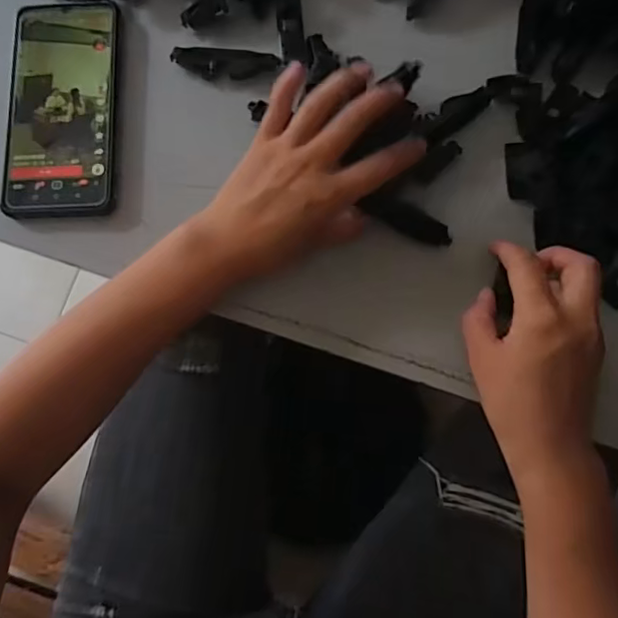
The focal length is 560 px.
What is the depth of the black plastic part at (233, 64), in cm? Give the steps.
Endpoints: (172, 62), (282, 62)
Physical size ≈ 8.3 cm
Apparent size = 282 - 172 = 110 px
Depth = focal length × physical size / apparent size = 560 × 8.3 / 110 = 42.3 cm
